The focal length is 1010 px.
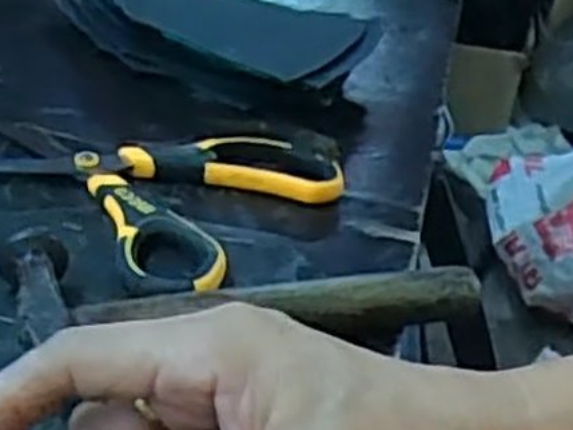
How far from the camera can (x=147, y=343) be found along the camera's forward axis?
0.839 feet

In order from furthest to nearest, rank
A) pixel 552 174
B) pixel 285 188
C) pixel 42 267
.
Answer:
pixel 552 174 > pixel 285 188 > pixel 42 267

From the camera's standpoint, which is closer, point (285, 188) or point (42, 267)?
point (42, 267)

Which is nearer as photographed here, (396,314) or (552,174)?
(396,314)

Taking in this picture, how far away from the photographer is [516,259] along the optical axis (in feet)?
5.329

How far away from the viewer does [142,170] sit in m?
0.486

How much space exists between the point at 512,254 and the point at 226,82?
1154mm

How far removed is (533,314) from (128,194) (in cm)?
129.8

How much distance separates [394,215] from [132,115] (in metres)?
0.155

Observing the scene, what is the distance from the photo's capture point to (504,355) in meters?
1.640

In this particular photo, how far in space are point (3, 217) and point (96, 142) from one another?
8.5cm

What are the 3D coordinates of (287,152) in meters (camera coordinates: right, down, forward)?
(0.000, -0.031, 0.512)

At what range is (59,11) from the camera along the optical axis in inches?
24.50

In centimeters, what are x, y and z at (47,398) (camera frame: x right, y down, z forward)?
(-6.1, 4.7, 25.3)

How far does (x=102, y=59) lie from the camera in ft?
1.904

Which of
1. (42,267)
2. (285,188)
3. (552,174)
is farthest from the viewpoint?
(552,174)

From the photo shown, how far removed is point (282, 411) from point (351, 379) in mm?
19

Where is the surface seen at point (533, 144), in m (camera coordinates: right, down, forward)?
(0.491, -0.137, 2.067)

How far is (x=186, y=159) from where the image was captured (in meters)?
0.496

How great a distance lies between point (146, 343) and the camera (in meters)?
0.256

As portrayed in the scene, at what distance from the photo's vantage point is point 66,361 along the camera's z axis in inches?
9.98

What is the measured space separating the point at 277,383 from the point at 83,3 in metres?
0.426
